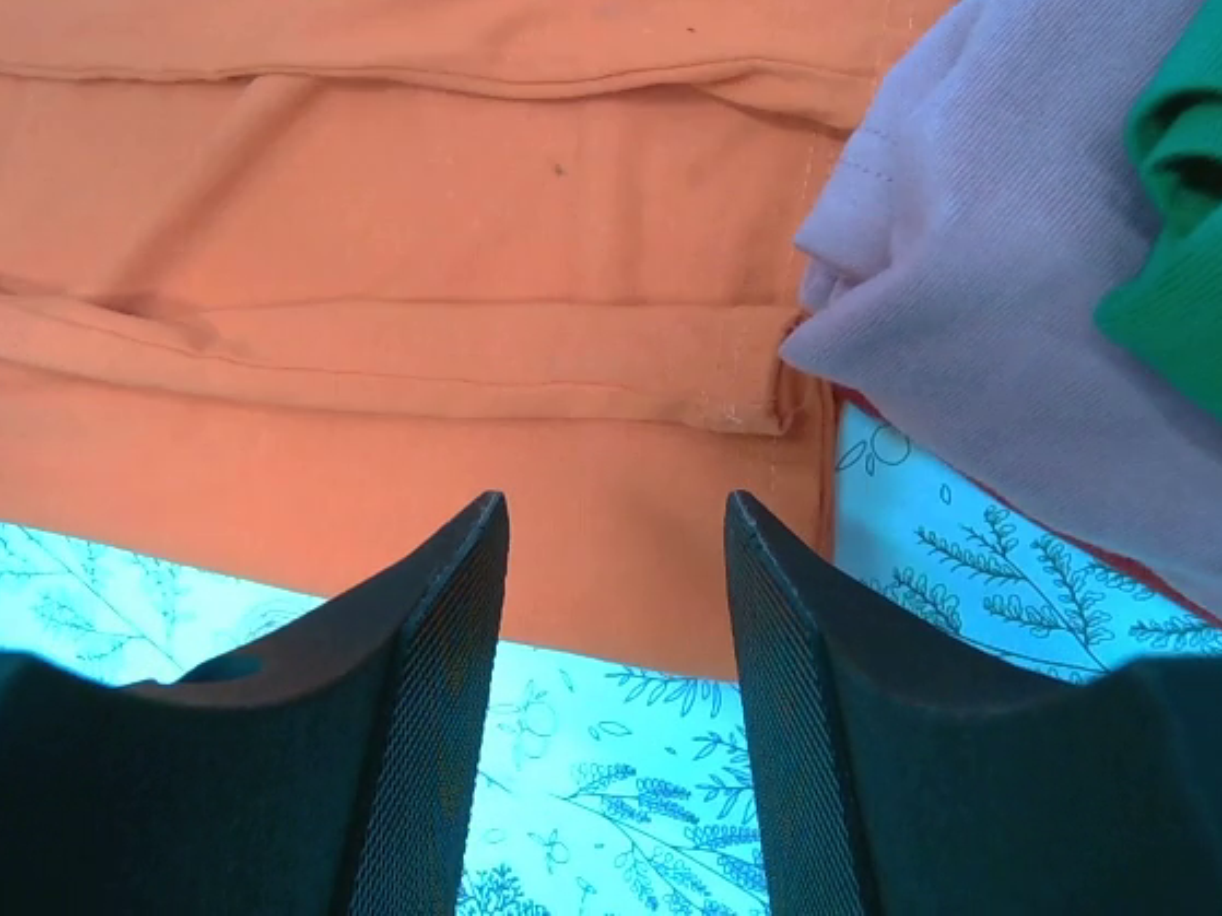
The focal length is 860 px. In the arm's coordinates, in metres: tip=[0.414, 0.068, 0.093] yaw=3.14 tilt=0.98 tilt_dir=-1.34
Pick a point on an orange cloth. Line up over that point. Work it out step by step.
Orange cloth: pixel (361, 195)
Spot straight below the gripper: (709, 494)
Offset right in the picture ≈ -0.106 m
Offset up in the picture ≈ 0.088 m
Picture right, in the arm's axes = (cos(yaw), sin(yaw)) = (cos(3.14), sin(3.14)) = (-1.000, 0.002)
Picture up, in the arm's axes = (-sin(yaw), cos(yaw)) = (-0.002, -1.000)
Move = offset right · picture right + offset up · picture up = -0.106 · (-1.000, 0.002) + 0.088 · (-0.002, -1.000) = (0.106, -0.088) m
New position = tip + move = (0.414, 0.068) + (0.106, -0.088) = (0.520, -0.020) m
Distance to move = √(0.106² + (-0.088)²) = 0.138 m
Lined up to begin with (within 0.02 m)? 0.138 ≥ 0.02, so no
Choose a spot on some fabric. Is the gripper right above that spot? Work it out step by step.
Fabric: pixel (982, 210)
Spot straight below the gripper: (709, 494)
Offset right in the picture ≈ 0.059 m
Offset up in the picture ≈ 0.042 m
Picture right, in the arm's axes = (cos(yaw), sin(yaw)) = (cos(3.14), sin(3.14)) = (-1.000, 0.002)
Picture up, in the arm's axes = (-sin(yaw), cos(yaw)) = (-0.002, -1.000)
Move = offset right · picture right + offset up · picture up = 0.059 · (-1.000, 0.002) + 0.042 · (-0.002, -1.000) = (-0.059, -0.042) m
New position = tip + move = (0.414, 0.068) + (-0.059, -0.042) = (0.355, 0.026) m
Distance to move = √((-0.059)² + (-0.042)²) = 0.072 m
Lined up (within 0.02 m)? 0.072 ≥ 0.02, so no
